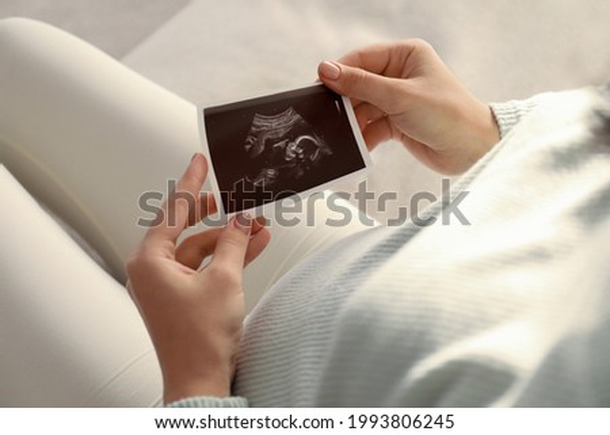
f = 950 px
Q: In this picture, how far from the camera is point <133, 182>? A rough figure will do.
A: 65 cm from the camera.
Q: Give the depth of the ultrasound photo at pixel <281, 147> relative to the camera. A rough figure will do.
A: 62 cm or so.
Q: How far back from the lens is point <270, 149>? A rough figure will do.
A: Somewhere near 62 cm.
